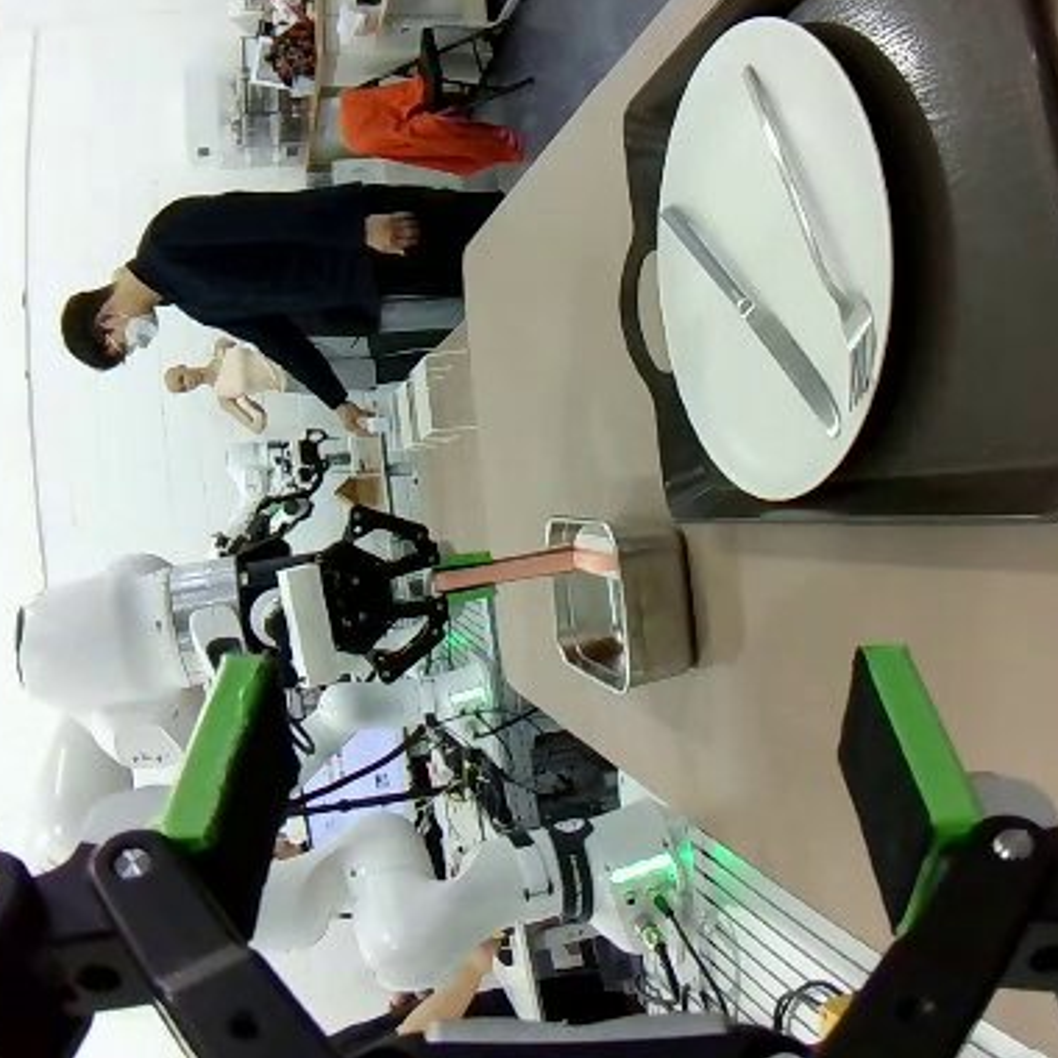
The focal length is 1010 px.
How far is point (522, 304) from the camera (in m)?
1.083
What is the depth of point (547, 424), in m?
1.025
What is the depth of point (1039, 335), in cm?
36.4
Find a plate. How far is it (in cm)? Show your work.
Location: (753, 419)
Endpoints: (775, 18), (775, 499)
Apparent span = 499 - 18 = 481 px
Physical span ~ 25.6 cm
Depth = focal length * physical span / apparent span = 1010 * 25.6 / 481 = 53.8 cm
